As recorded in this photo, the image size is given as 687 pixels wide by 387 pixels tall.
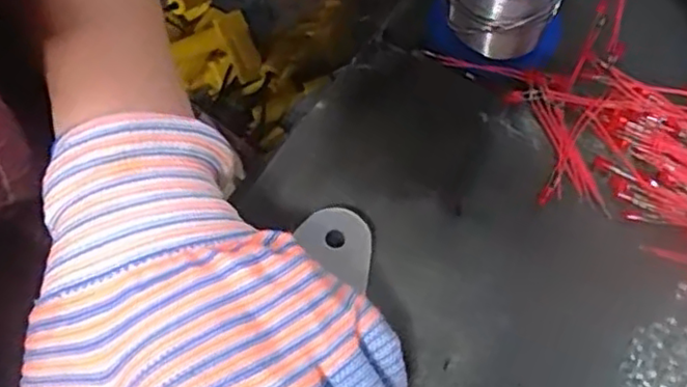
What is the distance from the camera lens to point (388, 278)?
27.2 centimetres

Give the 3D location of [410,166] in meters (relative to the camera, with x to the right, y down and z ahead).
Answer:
(0.031, -0.013, 0.297)

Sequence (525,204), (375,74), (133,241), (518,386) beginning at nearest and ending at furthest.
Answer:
(133,241), (518,386), (525,204), (375,74)

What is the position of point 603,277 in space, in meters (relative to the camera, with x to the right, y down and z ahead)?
(0.108, 0.034, 0.268)

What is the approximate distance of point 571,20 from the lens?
0.39 m

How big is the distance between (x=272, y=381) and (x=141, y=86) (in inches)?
4.94

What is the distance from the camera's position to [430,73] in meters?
0.32

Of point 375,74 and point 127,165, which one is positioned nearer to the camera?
point 127,165

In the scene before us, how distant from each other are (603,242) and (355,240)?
10.6 cm

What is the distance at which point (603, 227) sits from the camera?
279mm

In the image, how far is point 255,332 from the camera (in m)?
0.20

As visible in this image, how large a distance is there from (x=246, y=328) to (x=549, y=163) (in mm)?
156

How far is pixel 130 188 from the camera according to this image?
218mm

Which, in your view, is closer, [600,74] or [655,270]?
[655,270]

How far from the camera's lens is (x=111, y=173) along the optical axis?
0.22 metres

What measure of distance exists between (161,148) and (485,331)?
0.14m

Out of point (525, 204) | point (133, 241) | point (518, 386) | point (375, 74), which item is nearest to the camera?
point (133, 241)

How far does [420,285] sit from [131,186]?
11.7 cm

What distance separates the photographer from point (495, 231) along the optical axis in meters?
0.28

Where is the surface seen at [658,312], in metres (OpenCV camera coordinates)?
(0.127, 0.048, 0.260)

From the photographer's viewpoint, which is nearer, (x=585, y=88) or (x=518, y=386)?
(x=518, y=386)

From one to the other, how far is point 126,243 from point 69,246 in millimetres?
17

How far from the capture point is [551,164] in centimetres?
28.8
